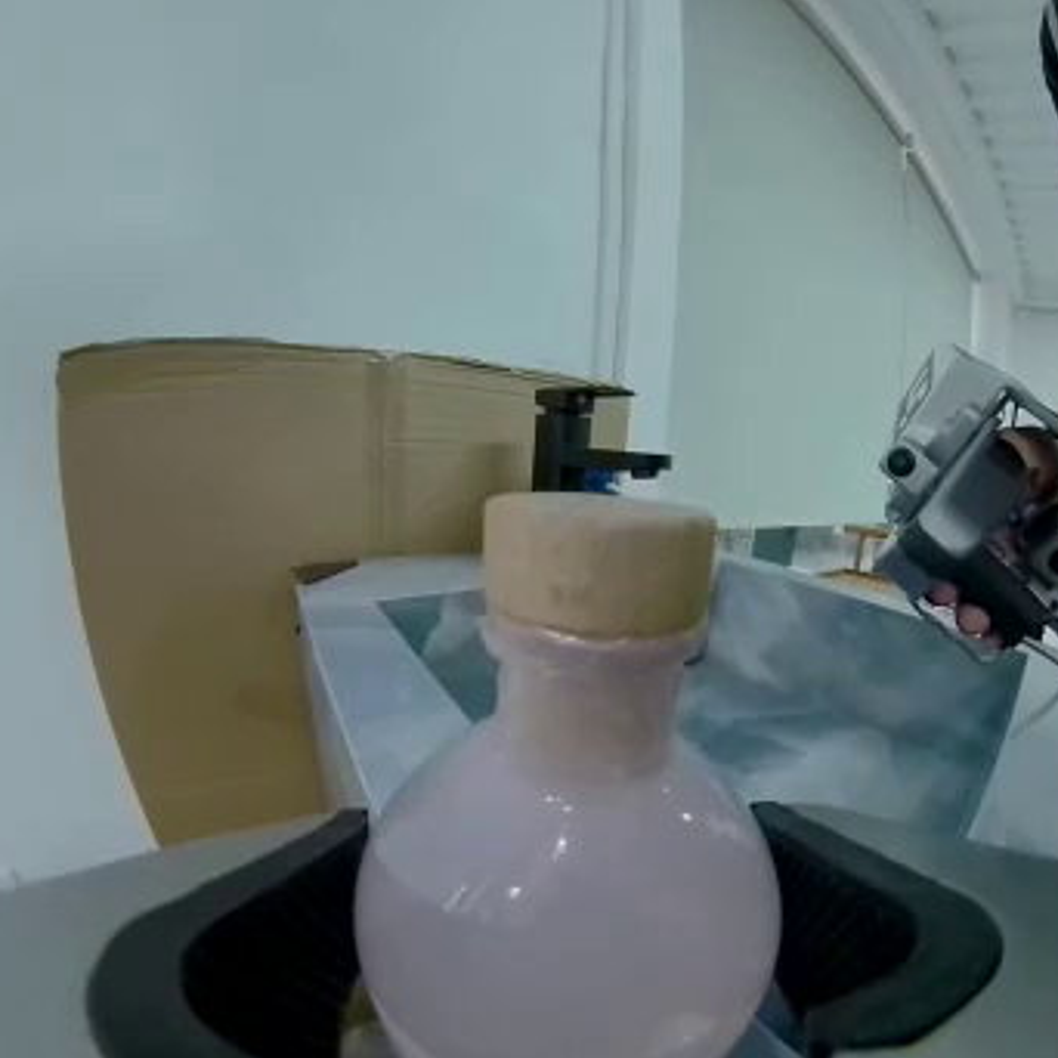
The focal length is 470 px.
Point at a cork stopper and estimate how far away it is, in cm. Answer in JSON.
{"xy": [592, 567], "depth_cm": 6.4}
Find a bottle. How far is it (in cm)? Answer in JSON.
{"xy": [570, 895], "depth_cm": 6.4}
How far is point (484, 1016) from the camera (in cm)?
6.1
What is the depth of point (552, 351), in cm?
54.0
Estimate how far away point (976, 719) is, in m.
0.324
